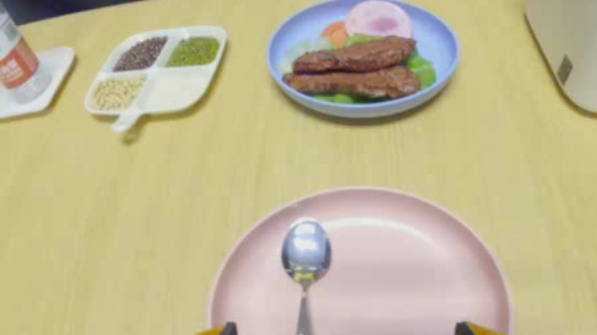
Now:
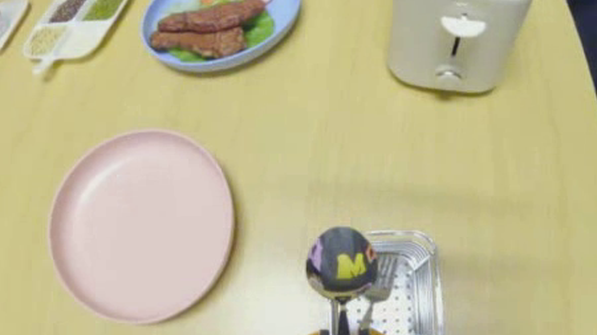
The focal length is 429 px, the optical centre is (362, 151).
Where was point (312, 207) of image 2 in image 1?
[558, 250]
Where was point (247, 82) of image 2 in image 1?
[426, 125]
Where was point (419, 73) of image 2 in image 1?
out of view
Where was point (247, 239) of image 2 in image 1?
[508, 294]
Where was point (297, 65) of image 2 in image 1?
[474, 102]
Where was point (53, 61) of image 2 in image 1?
[138, 116]
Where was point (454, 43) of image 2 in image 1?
out of view
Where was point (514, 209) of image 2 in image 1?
out of view
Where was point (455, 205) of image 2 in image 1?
out of view
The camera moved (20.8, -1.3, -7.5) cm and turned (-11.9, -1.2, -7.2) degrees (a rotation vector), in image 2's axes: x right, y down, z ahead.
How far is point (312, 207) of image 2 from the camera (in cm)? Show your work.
Match in image 1: (558, 250)
Lens distortion: too large to triangulate
Depth by eye ~ 39.6 cm
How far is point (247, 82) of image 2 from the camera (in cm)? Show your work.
Match in image 1: (426, 125)
Lens distortion: too large to triangulate
Depth by eye ~ 46.6 cm
